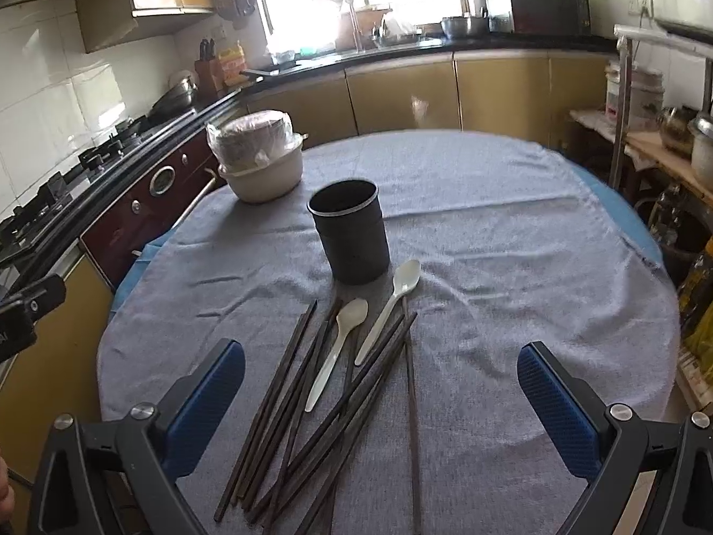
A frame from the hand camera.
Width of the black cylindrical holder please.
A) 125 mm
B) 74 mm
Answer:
B) 74 mm
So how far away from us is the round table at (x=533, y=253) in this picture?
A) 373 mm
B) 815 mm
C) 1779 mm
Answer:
A) 373 mm
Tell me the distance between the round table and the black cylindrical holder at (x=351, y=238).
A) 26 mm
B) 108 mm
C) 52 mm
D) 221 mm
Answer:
D) 221 mm
